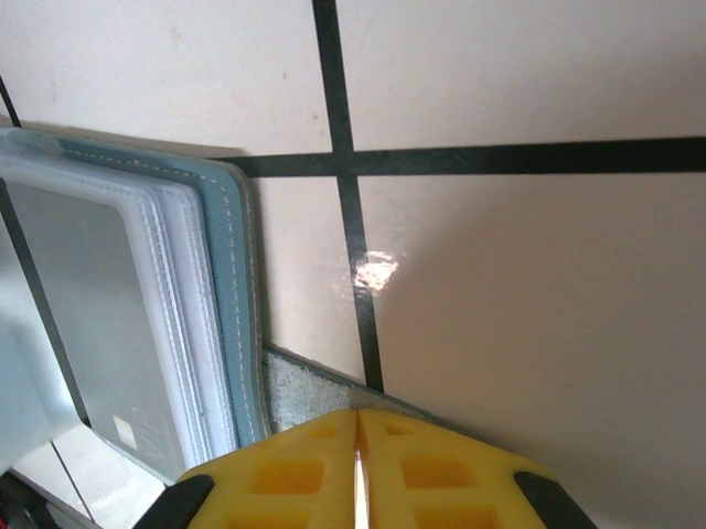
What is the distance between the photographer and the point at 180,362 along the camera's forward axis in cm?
9.5

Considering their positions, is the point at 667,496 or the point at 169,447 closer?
the point at 667,496

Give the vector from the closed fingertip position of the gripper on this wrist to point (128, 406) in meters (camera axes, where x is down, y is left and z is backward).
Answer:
(0.004, 0.065, -0.028)

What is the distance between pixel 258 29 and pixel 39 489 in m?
0.346

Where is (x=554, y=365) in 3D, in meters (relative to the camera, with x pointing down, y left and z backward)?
(0.015, -0.031, -0.066)

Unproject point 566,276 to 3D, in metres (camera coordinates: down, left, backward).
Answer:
(0.001, -0.030, -0.060)

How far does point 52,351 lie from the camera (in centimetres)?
13.7

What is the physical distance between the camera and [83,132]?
10.1 cm

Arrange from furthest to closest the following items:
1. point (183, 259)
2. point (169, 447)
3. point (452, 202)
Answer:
point (169, 447) → point (183, 259) → point (452, 202)

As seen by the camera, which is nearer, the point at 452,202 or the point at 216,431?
the point at 452,202

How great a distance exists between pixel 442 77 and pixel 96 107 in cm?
7.9

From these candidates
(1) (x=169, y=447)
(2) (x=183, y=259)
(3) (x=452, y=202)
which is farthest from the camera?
(1) (x=169, y=447)

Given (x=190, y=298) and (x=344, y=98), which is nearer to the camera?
(x=344, y=98)

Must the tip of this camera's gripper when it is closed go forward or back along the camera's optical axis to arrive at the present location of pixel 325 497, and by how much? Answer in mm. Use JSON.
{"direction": "back", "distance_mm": 35}

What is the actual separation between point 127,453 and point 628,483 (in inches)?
5.38

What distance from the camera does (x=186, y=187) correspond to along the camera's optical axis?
0.081 metres

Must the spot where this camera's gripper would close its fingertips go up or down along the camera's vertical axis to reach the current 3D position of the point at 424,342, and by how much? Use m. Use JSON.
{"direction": "up", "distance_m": 0.022}

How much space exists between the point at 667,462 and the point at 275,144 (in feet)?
0.259

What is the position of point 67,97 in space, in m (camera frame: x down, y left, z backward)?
(-0.039, 0.065, -0.099)

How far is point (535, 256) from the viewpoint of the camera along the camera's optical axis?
61 mm

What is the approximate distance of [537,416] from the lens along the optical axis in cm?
7.2

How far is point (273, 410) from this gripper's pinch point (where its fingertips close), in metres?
0.026

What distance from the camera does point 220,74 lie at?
75 millimetres

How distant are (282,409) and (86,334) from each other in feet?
0.193

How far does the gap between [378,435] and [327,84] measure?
5.8 cm

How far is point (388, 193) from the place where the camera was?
0.224 ft

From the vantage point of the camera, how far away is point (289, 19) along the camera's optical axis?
65mm
